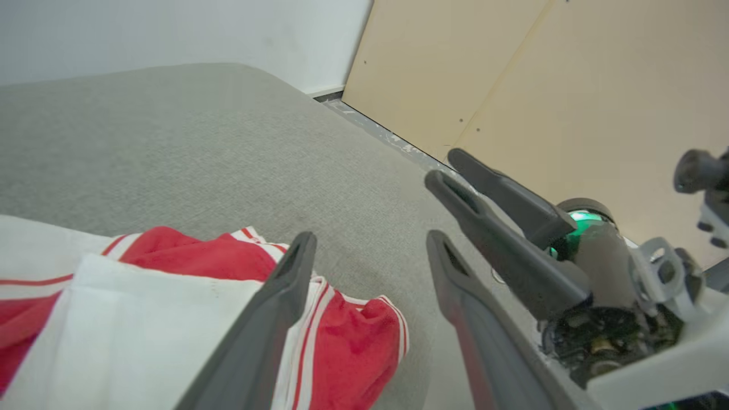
Compute the depth of the plywood board seen at (541, 85) in camera coordinates. Report lengths in mm. Just the number.
Answer: 999
Check whether the distance from the camera to pixel (488, 118) exceeds 490 mm. Yes or no?
Answer: yes
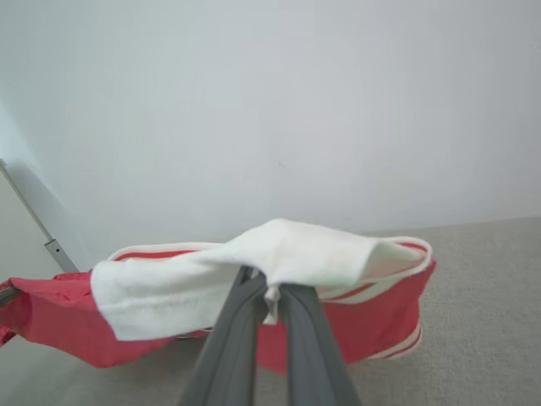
Compute the depth of pixel (3, 251) in camera coordinates. Report lengths in mm. Just the number.
Answer: 934
Check whether the distance from the camera to pixel (434, 193) exceeds 920 mm. Yes or no?
Answer: no
